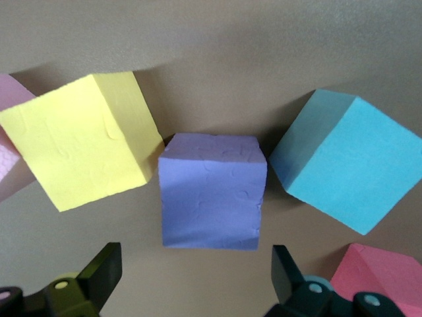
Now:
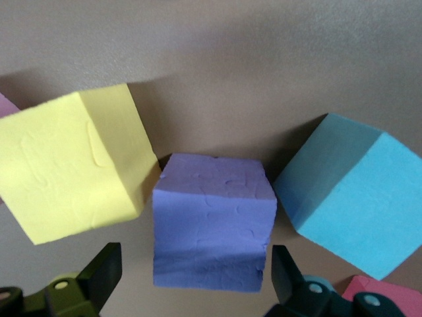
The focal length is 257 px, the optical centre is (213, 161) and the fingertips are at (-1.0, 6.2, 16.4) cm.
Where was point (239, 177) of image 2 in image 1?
[234, 148]
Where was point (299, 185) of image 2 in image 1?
[289, 154]
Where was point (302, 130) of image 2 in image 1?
[293, 107]
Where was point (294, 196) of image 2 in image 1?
[285, 163]
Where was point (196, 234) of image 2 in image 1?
[197, 197]
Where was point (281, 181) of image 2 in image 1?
[276, 153]
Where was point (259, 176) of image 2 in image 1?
[253, 147]
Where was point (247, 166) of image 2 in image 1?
[243, 140]
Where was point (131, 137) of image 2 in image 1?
[138, 117]
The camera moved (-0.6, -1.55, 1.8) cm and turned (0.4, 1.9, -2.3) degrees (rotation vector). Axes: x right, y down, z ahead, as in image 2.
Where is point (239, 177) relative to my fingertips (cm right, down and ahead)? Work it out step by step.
Match in image 1: (234, 148)
Lens distortion: small
Without the rotation = (234, 148) rotated by (-0.4, -1.9, 2.3) degrees = (226, 151)
Parallax in y = 151 − 177 = -26 px
Pixels from centre = 151 − 161 = -10 px
Depth = (focal length × move down − pixels from centre × move ahead) / parallax = (257 × (-1.55) − (-10) × 1.8) / (-26) = (-398.35 − (-18)) / (-26) = -380.35 / (-26) = 14.6 cm
Right of the camera = (x − centre x) × depth / focal length = (239 − 213) × 14.6 / 257 = 1.5 cm
Down from the camera = (y − centre y) × depth / focal length = (177 − 161) × 14.6 / 257 = 0.9 cm
From the fingertips = (right, down, depth) − fingertips = (1.5, 0.9, 14.6) − (-1.0, 6.2, 16.4) = (2.5, -5.3, -1.8) cm
Would the fingertips close on that exact spot? no
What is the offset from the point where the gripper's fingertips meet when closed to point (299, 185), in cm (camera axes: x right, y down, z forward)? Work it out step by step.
Match in image 1: (289, 154)
Lens distortion: small
Without the rotation = (289, 154) rotated by (-0.4, -1.9, 2.3) degrees = (280, 159)
Parallax in y = 159 − 185 = -26 px
Pixels from centre = 159 − 161 = -2 px
Depth = (focal length × move down − pixels from centre × move ahead) / parallax = (257 × (-1.55) − (-2) × 1.8) / (-26) = (-398.35 − (-3.6)) / (-26) = -394.75 / (-26) = 15.2 cm
Right of the camera = (x − centre x) × depth / focal length = (299 − 213) × 15.2 / 257 = 5.1 cm
Down from the camera = (y − centre y) × depth / focal length = (185 − 161) × 15.2 / 257 = 1.4 cm
From the fingertips = (right, down, depth) − fingertips = (5.1, 1.4, 15.2) − (-1.0, 6.2, 16.4) = (6.1, -4.8, -1.2) cm
Would the fingertips close on that exact spot? no
